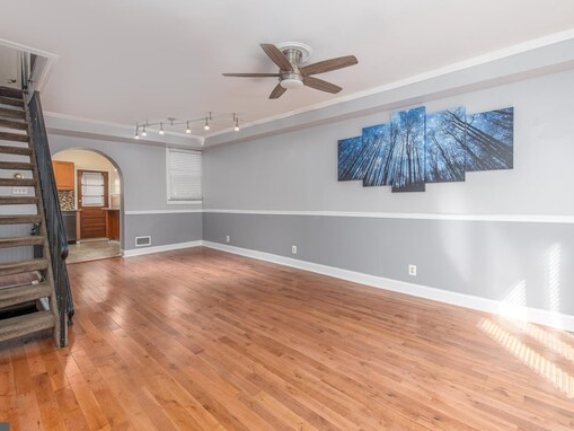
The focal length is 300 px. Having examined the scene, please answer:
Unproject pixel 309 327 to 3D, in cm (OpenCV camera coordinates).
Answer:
(22, 110, 300)

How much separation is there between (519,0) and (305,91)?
2.40m

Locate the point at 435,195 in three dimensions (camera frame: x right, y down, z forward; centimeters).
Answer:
(183, -25, 367)

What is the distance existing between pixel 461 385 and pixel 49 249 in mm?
3690

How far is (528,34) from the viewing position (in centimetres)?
262

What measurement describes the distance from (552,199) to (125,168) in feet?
23.0

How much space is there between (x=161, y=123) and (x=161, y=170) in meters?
1.47

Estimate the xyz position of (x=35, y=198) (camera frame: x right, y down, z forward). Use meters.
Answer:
(-2.70, -0.19, 3.29)

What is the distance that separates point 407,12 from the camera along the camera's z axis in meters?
2.34

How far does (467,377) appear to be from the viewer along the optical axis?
2161 mm

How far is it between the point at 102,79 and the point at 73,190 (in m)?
6.37

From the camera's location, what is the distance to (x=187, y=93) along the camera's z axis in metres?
4.16

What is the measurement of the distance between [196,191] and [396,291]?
5.39m

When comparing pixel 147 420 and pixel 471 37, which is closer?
pixel 147 420

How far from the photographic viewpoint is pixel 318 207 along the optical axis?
4.99 meters

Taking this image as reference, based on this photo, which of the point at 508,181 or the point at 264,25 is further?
the point at 508,181

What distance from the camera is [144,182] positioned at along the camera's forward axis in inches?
265

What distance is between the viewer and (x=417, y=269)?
3.86m

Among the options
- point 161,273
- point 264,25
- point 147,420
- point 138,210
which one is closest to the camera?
point 147,420

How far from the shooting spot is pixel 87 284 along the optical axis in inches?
176

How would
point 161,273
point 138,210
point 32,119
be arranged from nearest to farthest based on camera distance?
point 32,119, point 161,273, point 138,210

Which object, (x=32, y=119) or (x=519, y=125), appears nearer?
(x=519, y=125)

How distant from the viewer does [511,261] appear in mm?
3149
